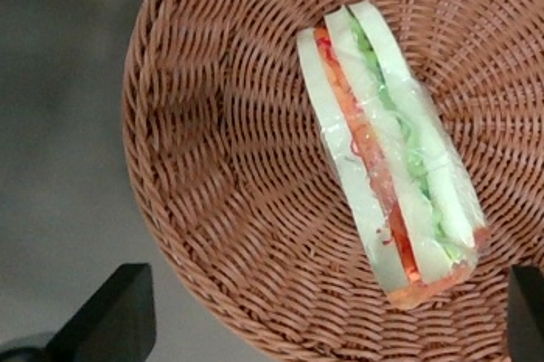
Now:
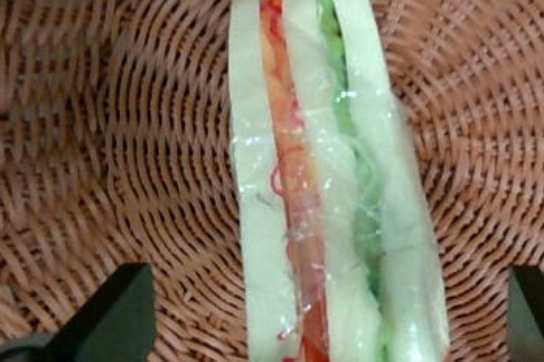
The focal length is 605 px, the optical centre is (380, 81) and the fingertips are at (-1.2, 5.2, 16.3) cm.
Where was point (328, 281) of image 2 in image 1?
[398, 195]
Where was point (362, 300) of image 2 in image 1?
[419, 200]
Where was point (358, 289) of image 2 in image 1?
[416, 195]
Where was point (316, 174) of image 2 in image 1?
[377, 138]
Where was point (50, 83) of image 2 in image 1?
[191, 127]
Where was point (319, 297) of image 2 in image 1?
[394, 204]
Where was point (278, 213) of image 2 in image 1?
[360, 165]
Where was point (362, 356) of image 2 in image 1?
[426, 228]
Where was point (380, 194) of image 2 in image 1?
[418, 140]
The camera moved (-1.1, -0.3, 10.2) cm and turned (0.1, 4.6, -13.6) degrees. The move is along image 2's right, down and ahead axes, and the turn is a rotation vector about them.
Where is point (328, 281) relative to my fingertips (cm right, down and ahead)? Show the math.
Same point in image 1: (398, 195)
Lens distortion: small
With the camera's turn undone = (398, 195) rotated by (-0.1, -4.6, 13.6) degrees = (322, 192)
Disparity in y = 192 − 281 = -89 px
Pixels from centre = 192 − 81 = 111 px
Depth = (focal length × move down − pixels from centre × move ahead) ÷ disparity = (605 × (-0.3) − 111 × 10.2) ÷ (-89) = (-181.5 − 1132.2) ÷ (-89) = -1313.7 ÷ (-89) = 14.8 cm
Right of the camera = (x − centre x) × depth ÷ focal length = (328 − 380) × 14.8 ÷ 605 = -1.3 cm
Down from the camera = (y − centre y) × depth ÷ focal length = (281 − 81) × 14.8 ÷ 605 = 4.9 cm
Offset = (right, down, depth) − fingertips = (-1.3, 4.9, 14.8) − (-1.2, 5.2, 16.3) = (-0.1, -0.3, -1.5) cm
Between the fingers? yes
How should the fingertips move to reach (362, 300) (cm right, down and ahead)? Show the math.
Same point in image 1: (419, 200)
Lens distortion: small
With the camera's turn undone = (419, 200) rotated by (-0.1, -4.6, 13.6) degrees = (342, 201)
Disparity in y = 201 − 300 = -99 px
Pixels from centre = 201 − 81 = 120 px
Depth = (focal length × move down − pixels from centre × move ahead) ÷ disparity = (605 × (-0.3) − 120 × 10.2) ÷ (-99) = (-181.5 − 1224) ÷ (-99) = -1405.5 ÷ (-99) = 14.2 cm
Right of the camera = (x − centre x) × depth ÷ focal length = (362 − 380) × 14.2 ÷ 605 = -0.4 cm
Down from the camera = (y − centre y) × depth ÷ focal length = (300 − 81) × 14.2 ÷ 605 = 5.1 cm
Offset = (right, down, depth) − fingertips = (-0.4, 5.1, 14.2) − (-1.2, 5.2, 16.3) = (0.8, -0.1, -2.1) cm
Between the fingers? yes
